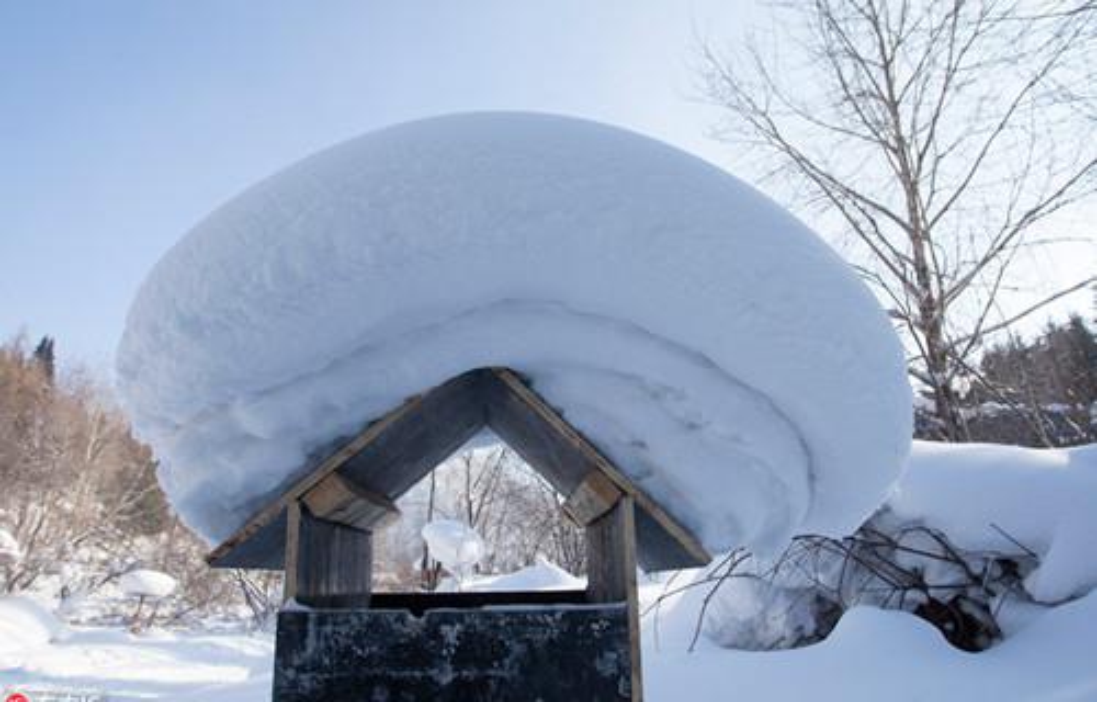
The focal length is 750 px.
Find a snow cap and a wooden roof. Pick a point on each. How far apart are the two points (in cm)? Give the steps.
Snow cap: pixel (534, 299), depth ~ 126.6 cm
Wooden roof: pixel (444, 435), depth ~ 158.3 cm
Difference across the image ~ 32.8 cm
Depth difference = 158.3 - 126.6 = 31.7 cm
Total distance = sqrt(difference across the image**2 + depth difference**2) = sqrt(32.8**2 + 31.7**2) = 45.6 cm
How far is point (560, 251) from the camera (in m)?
1.208
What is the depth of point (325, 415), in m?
1.305
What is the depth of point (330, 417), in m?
1.311
